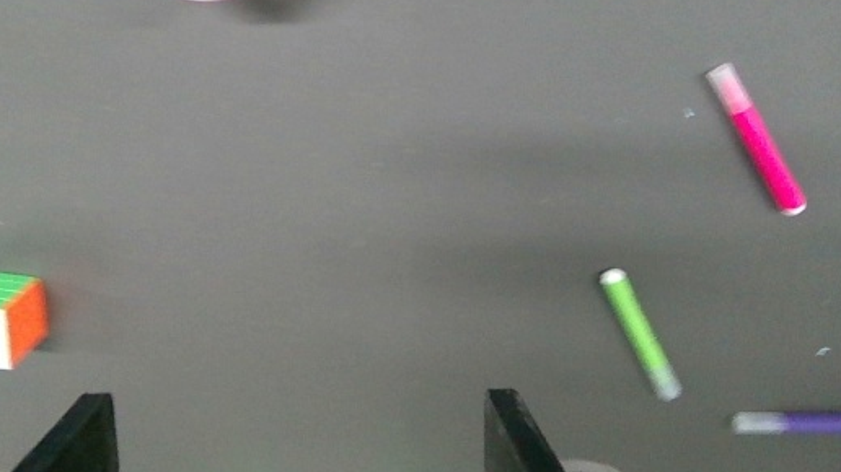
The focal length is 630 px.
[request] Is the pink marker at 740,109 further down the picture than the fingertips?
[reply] No.
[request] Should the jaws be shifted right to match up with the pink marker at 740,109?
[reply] yes
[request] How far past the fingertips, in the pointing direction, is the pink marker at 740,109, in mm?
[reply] 307 mm in the pointing direction.
